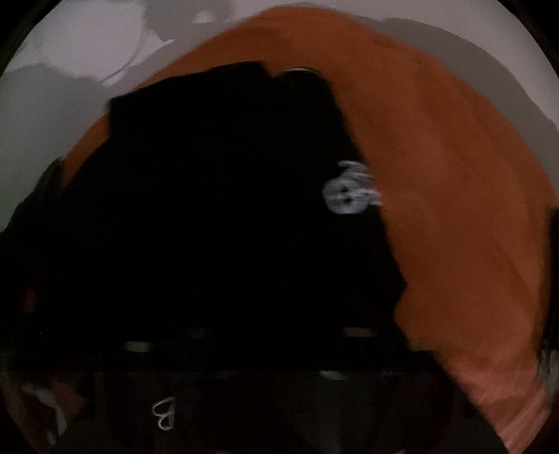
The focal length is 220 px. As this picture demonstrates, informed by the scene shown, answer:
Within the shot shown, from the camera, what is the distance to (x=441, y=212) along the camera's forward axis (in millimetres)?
152

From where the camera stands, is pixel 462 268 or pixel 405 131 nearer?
pixel 462 268

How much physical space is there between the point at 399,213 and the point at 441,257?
0.052 metres

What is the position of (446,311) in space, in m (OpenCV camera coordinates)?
(0.132, 0.059, 0.123)

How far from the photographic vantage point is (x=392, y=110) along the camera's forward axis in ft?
0.655

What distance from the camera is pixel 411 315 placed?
4.99 inches

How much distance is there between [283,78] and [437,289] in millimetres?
239

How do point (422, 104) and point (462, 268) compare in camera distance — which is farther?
point (422, 104)

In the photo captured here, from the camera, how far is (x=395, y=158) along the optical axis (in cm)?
17.4

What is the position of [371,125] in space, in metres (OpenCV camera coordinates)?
(0.097, -0.116, 0.191)

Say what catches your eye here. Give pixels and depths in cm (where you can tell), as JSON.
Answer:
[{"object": "orange cloth", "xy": [454, 210], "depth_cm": 15.2}, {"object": "black garment", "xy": [227, 210], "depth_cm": 14.1}, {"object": "white printed logo", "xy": [349, 190]}]

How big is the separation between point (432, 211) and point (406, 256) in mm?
55

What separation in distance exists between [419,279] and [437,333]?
0.156 ft

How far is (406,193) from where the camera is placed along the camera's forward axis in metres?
0.161

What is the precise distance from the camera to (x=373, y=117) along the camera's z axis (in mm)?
196

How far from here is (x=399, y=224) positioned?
15.1cm

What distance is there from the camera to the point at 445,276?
0.133 metres
